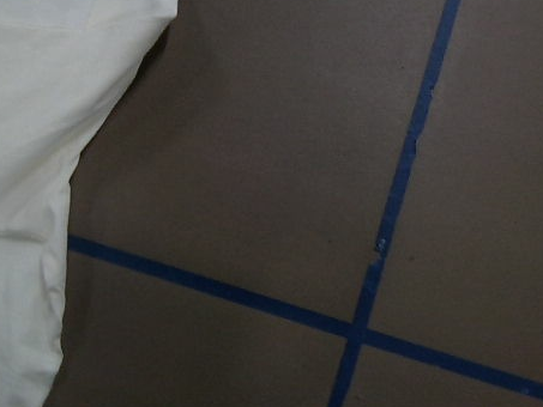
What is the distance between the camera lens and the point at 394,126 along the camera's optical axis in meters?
0.380

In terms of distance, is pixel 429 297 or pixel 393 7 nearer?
pixel 429 297

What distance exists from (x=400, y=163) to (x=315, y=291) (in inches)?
4.07

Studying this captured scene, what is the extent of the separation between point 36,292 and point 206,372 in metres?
0.121

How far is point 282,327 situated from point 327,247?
5.9 centimetres

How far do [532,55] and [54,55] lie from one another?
0.334 m

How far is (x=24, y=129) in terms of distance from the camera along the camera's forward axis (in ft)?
1.213

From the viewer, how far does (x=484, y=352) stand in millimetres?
363

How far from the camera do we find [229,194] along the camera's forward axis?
0.371 metres

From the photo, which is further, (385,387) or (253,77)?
(253,77)

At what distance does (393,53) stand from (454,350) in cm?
20.2

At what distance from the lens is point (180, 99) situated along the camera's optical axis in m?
0.378

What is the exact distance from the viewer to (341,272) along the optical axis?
366 mm

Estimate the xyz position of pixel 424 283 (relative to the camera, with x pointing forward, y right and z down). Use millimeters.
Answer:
(367, 99, 51)

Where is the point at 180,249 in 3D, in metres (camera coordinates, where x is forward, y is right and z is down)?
(0.365, -0.060, 0.030)

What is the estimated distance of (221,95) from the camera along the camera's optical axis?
1.244 ft

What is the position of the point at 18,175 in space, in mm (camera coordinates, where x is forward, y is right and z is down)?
(363, -168, -19)

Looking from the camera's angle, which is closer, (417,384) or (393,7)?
(417,384)

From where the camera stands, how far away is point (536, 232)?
37.3 cm

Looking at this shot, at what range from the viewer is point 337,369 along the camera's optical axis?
358 millimetres

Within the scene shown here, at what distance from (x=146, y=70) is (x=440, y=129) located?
207mm
